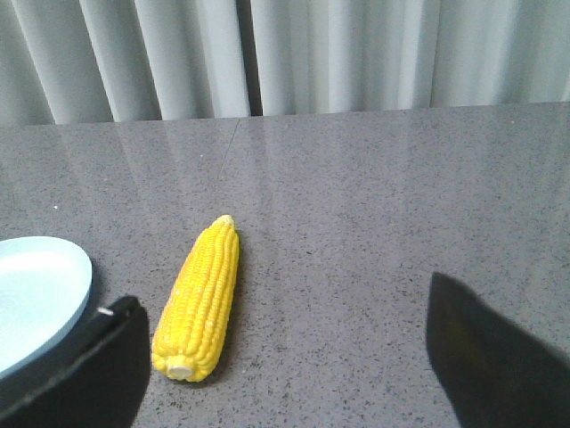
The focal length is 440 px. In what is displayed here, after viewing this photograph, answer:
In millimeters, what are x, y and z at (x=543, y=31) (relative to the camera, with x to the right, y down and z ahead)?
(397, -260, 670)

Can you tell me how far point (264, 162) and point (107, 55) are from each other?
0.33 metres

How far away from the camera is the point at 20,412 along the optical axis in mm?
66

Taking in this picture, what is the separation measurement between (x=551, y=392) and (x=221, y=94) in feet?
2.38

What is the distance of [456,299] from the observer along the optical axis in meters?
0.10

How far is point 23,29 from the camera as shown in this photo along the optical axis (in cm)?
68.6

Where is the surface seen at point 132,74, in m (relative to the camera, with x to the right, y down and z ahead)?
(-0.251, -0.217, 0.741)

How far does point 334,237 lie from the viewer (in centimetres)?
45.9

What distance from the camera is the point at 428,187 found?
0.53 m

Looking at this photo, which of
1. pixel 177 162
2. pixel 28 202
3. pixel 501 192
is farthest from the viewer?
pixel 177 162

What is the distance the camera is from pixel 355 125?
0.69 metres

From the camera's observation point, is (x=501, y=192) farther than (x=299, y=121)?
No

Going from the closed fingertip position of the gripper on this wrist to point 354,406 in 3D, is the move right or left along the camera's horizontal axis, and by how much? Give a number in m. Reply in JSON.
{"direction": "right", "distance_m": 0.046}

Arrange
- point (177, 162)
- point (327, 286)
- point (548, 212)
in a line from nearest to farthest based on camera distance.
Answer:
point (327, 286), point (548, 212), point (177, 162)

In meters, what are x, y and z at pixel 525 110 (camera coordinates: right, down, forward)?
(0.382, -0.147, 0.695)

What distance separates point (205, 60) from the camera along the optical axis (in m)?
0.73

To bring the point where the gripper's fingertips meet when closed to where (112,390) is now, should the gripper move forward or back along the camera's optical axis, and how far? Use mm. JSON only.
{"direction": "back", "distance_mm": 22}

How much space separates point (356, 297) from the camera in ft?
1.27

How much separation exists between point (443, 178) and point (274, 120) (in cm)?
30.4

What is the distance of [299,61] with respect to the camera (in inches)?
28.37

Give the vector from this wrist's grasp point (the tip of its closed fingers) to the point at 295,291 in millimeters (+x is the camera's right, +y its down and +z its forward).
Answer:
(9, 47, 282)

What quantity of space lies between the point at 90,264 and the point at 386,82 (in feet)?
1.76

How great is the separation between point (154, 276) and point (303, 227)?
16.2 centimetres

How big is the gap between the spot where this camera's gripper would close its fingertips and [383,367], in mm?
238

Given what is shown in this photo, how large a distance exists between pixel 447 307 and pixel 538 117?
682 millimetres

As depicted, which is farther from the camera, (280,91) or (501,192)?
(280,91)

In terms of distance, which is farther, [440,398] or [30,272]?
[30,272]
